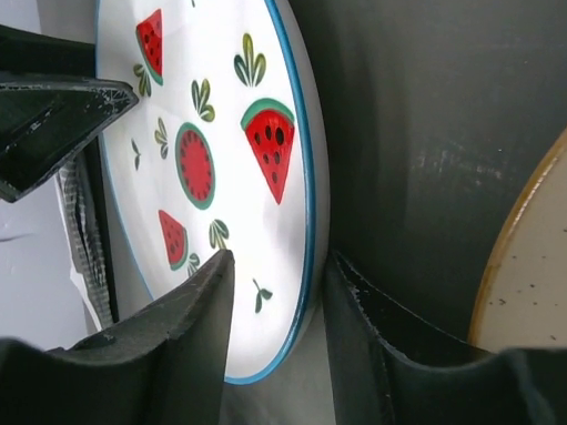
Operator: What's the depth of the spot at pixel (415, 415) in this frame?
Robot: around 55 mm
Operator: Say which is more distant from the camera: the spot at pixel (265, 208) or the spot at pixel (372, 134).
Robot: the spot at pixel (265, 208)
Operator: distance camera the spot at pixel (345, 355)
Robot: around 98 mm
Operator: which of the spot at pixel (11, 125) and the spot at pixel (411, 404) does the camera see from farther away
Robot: the spot at pixel (11, 125)
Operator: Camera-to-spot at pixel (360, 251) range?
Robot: around 135 mm
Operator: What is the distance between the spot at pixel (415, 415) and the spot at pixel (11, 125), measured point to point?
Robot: around 233 mm
